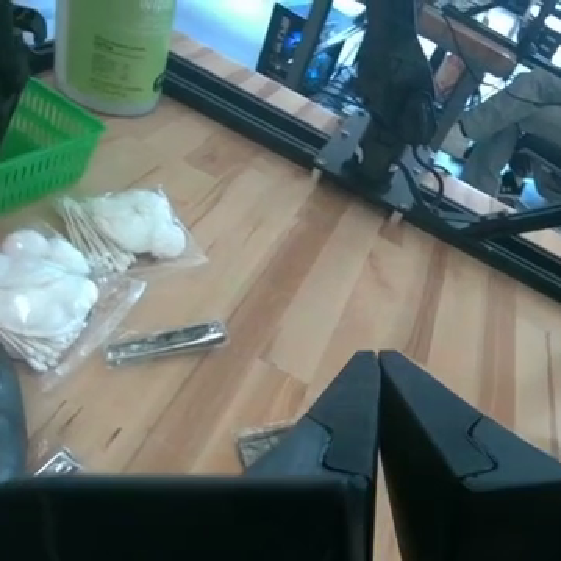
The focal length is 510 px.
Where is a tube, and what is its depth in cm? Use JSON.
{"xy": [167, 339], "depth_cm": 36.0}
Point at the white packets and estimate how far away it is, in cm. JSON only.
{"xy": [32, 289], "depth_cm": 31.8}
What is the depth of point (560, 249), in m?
0.716
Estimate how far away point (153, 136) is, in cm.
53.5
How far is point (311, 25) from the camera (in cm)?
169.9
